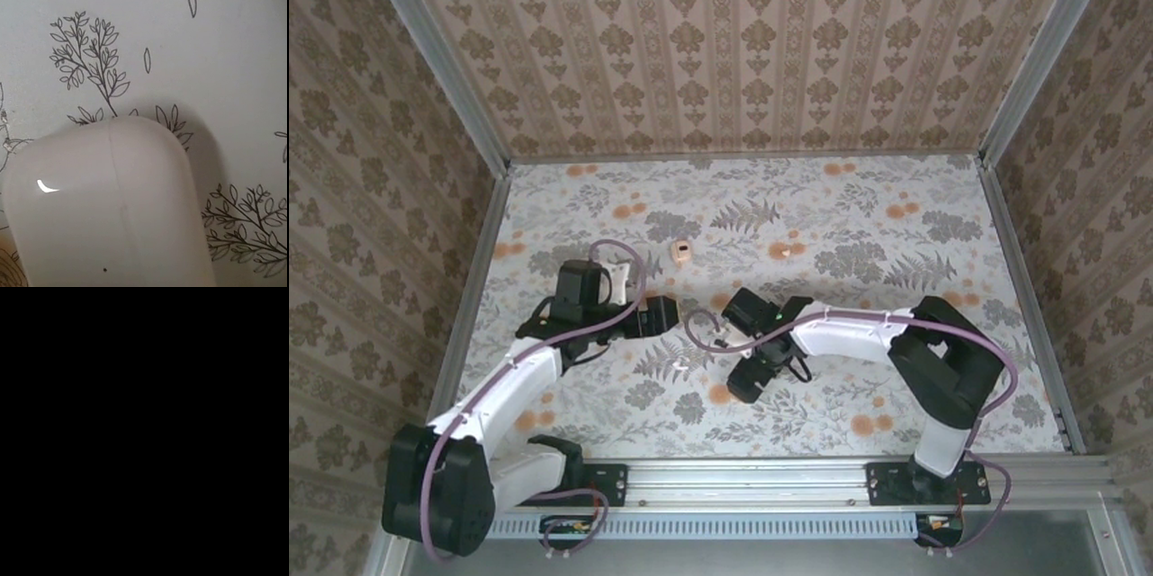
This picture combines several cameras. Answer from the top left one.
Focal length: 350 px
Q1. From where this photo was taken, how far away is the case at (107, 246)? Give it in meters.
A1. 0.075 m

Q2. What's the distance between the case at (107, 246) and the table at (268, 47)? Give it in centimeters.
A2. 6.0 cm

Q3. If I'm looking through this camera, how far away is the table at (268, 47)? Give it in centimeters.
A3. 8.6 cm

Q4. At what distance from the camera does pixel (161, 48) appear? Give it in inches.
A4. 3.4 in

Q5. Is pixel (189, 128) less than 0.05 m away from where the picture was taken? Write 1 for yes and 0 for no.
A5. 0

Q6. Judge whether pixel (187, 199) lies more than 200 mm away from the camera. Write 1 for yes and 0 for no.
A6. 0

